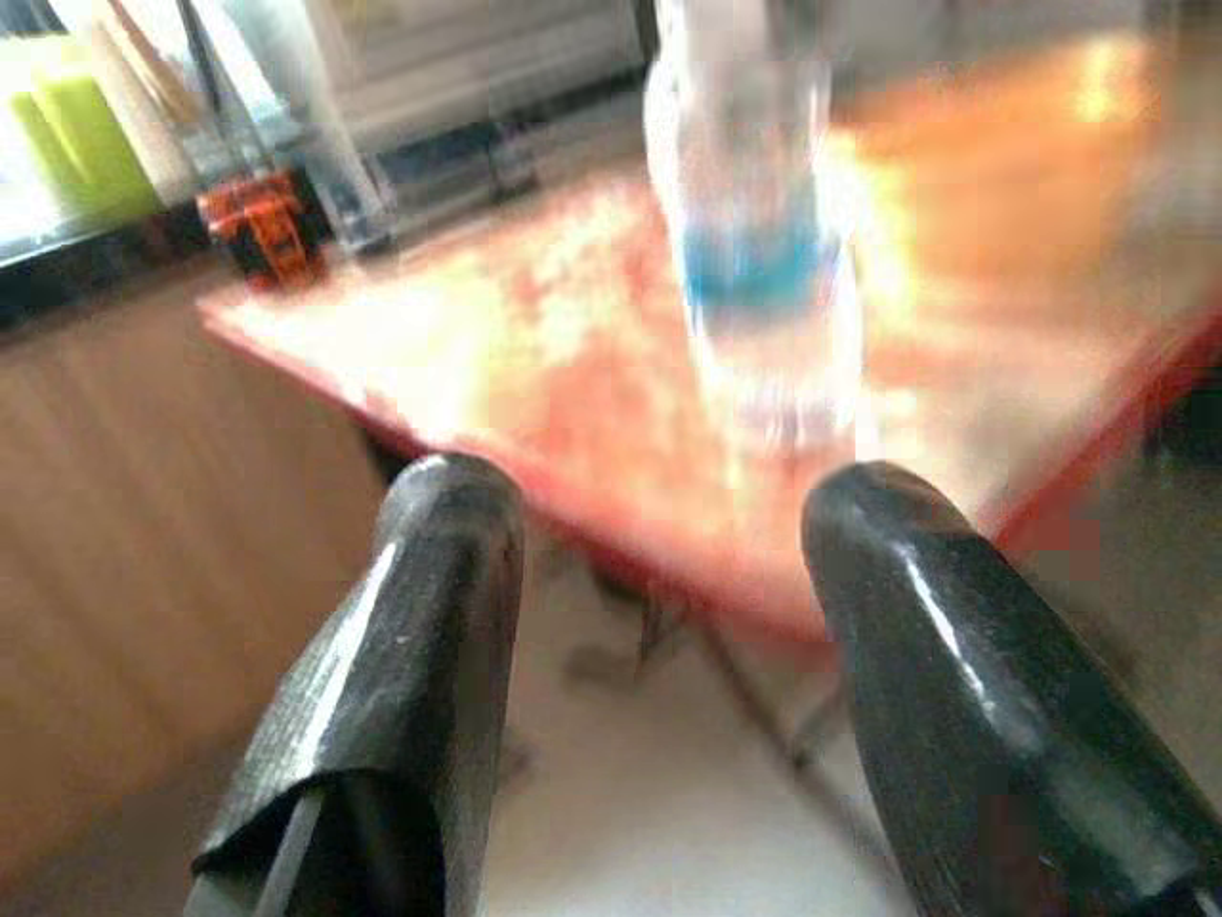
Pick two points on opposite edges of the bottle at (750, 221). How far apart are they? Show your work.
Real size ≈ 4.9 cm
Edge pixels: (668, 232), (833, 211)
Size in the image = sqrt((833 - 668)^2 + (232 - 211)^2) = 166 px
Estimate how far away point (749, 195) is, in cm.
21.9
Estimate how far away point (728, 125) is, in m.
0.21
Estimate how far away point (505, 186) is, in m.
0.80
